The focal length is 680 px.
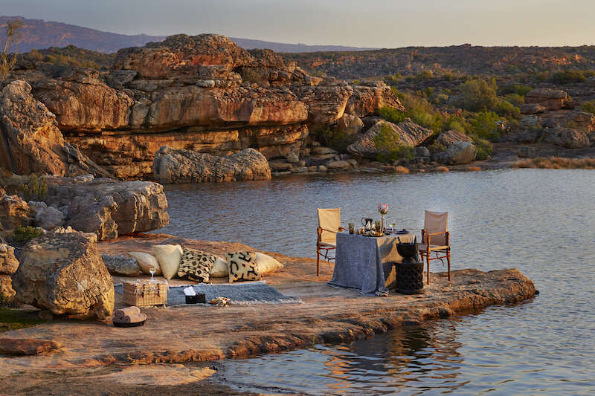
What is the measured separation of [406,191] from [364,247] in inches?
718

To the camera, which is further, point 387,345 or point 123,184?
point 123,184

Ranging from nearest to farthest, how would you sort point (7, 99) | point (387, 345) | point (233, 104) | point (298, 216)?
point (387, 345)
point (298, 216)
point (7, 99)
point (233, 104)

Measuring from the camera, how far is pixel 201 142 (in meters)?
38.4

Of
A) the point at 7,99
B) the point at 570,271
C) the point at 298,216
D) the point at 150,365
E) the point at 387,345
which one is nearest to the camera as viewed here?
the point at 150,365

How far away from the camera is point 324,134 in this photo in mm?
44188

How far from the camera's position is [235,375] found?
650 cm

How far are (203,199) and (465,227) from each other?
1157 centimetres

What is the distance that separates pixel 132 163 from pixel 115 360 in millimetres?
30598

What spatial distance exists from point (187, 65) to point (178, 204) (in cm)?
1565

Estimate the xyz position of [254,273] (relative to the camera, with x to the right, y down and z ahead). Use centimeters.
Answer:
(-67, 118, 1061)

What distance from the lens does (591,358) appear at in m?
7.27

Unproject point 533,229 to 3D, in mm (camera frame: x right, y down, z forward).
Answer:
(5932, 785, 17094)

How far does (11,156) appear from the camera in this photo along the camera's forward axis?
24953 mm

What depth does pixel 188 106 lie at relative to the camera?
3616cm

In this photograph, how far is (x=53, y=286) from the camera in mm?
7516

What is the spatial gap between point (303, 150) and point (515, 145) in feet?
50.0

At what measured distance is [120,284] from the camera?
9.62m

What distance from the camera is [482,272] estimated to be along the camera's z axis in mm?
11016

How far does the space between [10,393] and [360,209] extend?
55.5 feet

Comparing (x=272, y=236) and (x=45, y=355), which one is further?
(x=272, y=236)

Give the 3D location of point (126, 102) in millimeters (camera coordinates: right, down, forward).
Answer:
(-8723, -4844, 34625)

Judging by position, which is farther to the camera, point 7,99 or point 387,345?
point 7,99
